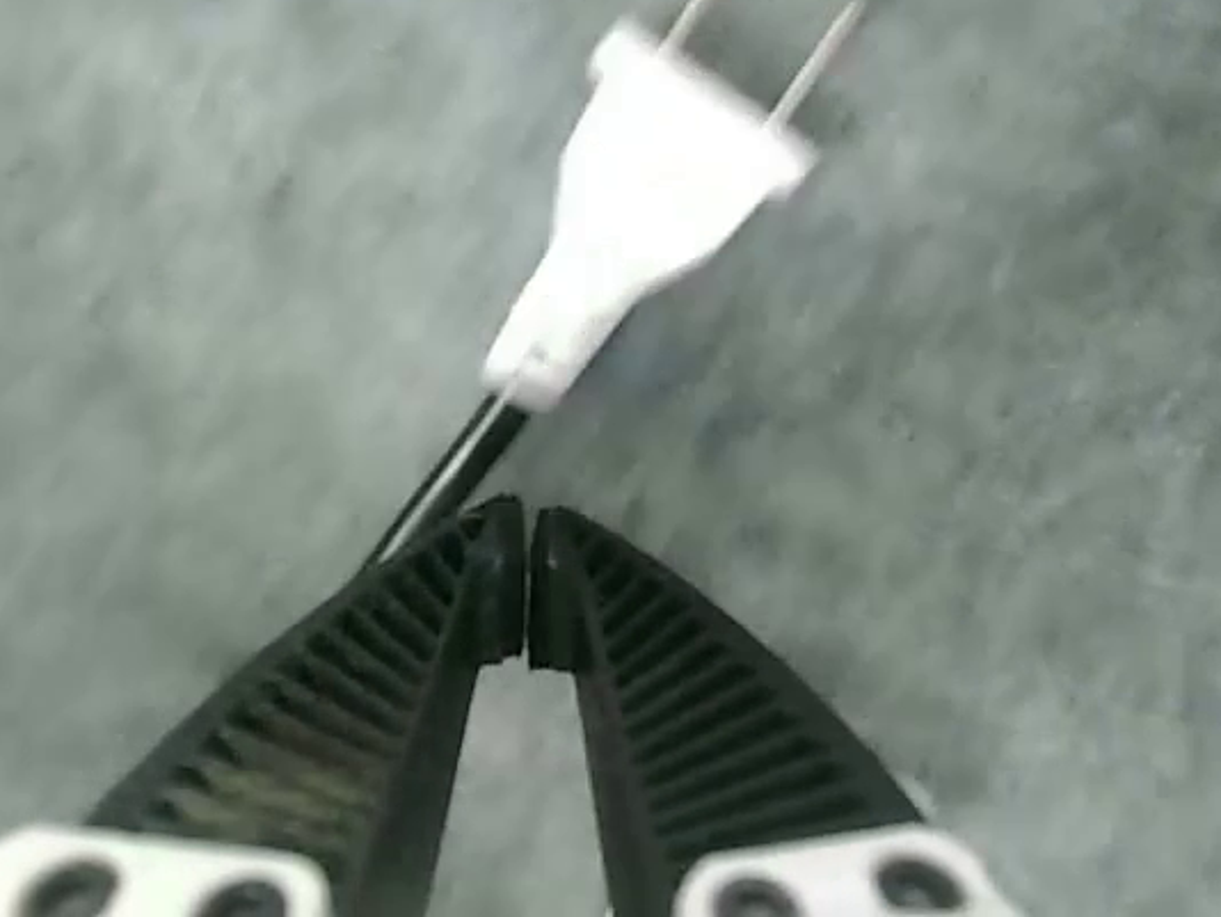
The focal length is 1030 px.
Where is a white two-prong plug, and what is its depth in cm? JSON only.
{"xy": [659, 188], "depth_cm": 10.2}
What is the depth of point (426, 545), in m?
0.11
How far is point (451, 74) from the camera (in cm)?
11.3
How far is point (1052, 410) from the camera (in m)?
0.12
